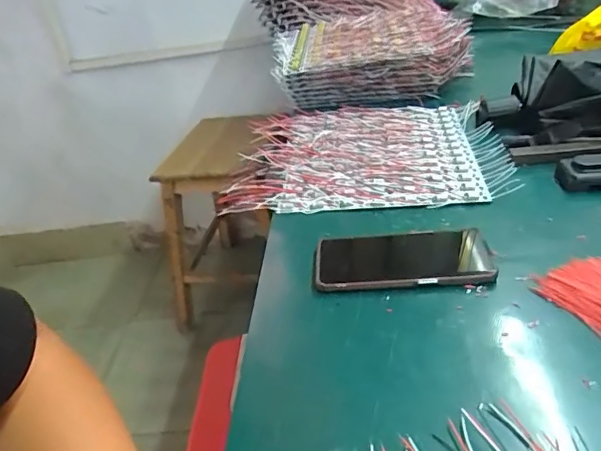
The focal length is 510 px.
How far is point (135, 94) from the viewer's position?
5.236 feet

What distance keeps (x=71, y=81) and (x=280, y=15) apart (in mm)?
766

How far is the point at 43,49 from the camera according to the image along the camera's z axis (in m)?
1.517

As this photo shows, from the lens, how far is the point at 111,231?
1.717 meters

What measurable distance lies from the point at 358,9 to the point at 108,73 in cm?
83.8

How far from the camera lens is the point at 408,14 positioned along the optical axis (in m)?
0.928

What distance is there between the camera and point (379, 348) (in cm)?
40.3

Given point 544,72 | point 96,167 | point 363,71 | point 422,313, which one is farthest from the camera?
point 96,167

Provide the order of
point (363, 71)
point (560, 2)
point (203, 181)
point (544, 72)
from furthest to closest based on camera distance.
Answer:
point (203, 181), point (560, 2), point (363, 71), point (544, 72)

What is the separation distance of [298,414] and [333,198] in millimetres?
277

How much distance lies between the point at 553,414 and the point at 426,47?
2.047ft

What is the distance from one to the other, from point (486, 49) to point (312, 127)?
1.789 feet

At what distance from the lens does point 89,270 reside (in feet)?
6.109

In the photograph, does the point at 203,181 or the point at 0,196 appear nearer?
the point at 203,181

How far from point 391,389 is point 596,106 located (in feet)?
1.486

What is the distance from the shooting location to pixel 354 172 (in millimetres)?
625

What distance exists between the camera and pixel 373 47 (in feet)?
2.688

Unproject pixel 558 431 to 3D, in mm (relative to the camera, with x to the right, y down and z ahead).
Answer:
(164, 131, 310)

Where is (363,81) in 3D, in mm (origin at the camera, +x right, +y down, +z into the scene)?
(104, -235, 818)

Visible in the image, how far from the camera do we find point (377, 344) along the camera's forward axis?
1.331 feet

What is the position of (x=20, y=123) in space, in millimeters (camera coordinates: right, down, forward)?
(-894, -329, 1701)

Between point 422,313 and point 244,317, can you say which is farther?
point 244,317

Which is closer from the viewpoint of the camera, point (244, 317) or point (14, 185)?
point (244, 317)
